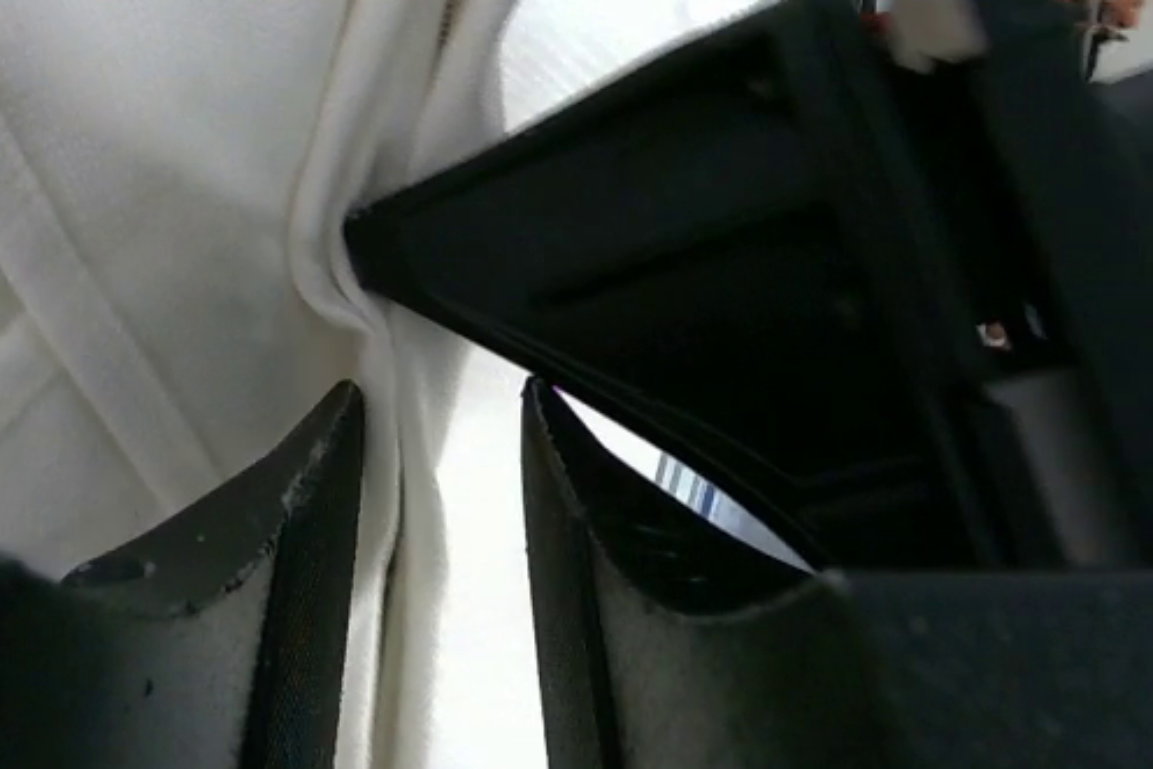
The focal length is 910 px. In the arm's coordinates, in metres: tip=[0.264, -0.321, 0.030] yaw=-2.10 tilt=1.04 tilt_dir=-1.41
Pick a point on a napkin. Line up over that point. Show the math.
Napkin: pixel (38, 73)
Going straight down, the gripper lands at: (435, 398)
Error right in the picture ≈ -0.049 m
Error up in the picture ≈ 0.055 m
Picture right, in the arm's axes = (cos(yaw), sin(yaw)) = (cos(-2.10), sin(-2.10)) = (-0.505, -0.863)
Picture up, in the arm's axes = (-sin(yaw), cos(yaw)) = (0.863, -0.505)
Move = error right × picture right + error up × picture up = -0.049 × (-0.505, -0.863) + 0.055 × (0.863, -0.505) = (0.072, 0.015) m
Goal = tip + move = (0.264, -0.321) + (0.072, 0.015) = (0.336, -0.306) m
Length of the move = √(0.072² + 0.015²) = 0.074 m
Lined up already (within 0.02 m)? 0.074 ≥ 0.02, so no
